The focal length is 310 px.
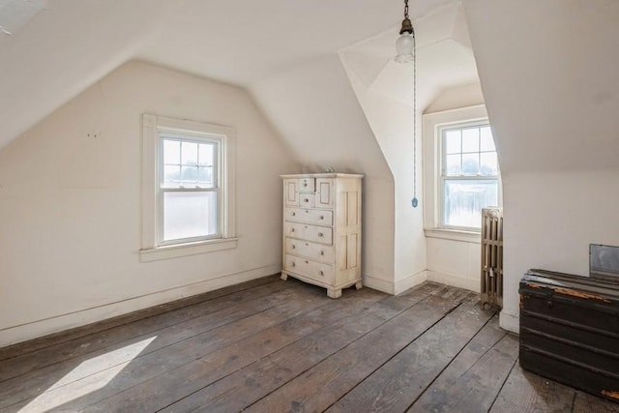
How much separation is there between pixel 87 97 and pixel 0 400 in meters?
2.19

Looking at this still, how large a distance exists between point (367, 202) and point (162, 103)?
242 cm

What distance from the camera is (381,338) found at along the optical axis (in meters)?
2.45

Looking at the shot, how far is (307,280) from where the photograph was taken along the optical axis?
11.8 feet

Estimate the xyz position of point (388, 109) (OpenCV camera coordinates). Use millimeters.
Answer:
(824, -1011, 3230)

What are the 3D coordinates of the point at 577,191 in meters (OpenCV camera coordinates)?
(1.96, -0.11, 2.26)

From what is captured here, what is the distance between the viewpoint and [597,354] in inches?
70.8

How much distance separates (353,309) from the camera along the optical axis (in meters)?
3.00

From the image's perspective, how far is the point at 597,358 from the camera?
1.80 metres

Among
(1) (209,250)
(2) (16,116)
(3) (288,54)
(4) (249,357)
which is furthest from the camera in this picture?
(1) (209,250)

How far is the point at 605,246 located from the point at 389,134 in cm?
196

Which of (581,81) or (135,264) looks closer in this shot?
(581,81)

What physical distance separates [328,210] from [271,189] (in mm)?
998

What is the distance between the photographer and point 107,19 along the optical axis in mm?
1292

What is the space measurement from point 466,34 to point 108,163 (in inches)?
122

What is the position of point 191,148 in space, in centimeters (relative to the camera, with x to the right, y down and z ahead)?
(-128, -63, 334)

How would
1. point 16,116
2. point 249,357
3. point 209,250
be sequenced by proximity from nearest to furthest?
point 16,116 < point 249,357 < point 209,250

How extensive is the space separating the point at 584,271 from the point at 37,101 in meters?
3.67

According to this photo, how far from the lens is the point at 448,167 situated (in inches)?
142

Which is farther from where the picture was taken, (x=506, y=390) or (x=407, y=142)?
(x=407, y=142)

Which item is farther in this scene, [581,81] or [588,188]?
[588,188]

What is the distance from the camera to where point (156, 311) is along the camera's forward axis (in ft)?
9.61

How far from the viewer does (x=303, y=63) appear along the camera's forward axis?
2.85 meters
